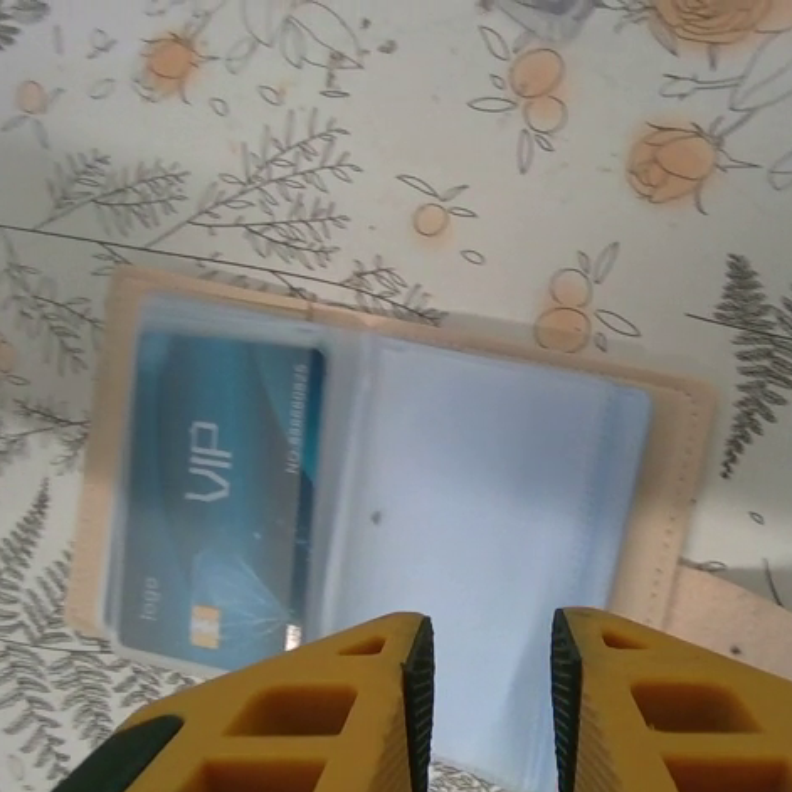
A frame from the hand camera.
whats the distance to the credit card at (219, 488) from the gripper fingers
No need to be exact.

around 11 centimetres

How far forward of the tool tip is the card holder at (676, 488), along the tool axis? No need to be exact.

around 6 centimetres

Which way to the card holder at (676, 488) from the tool tip, left or right?

right

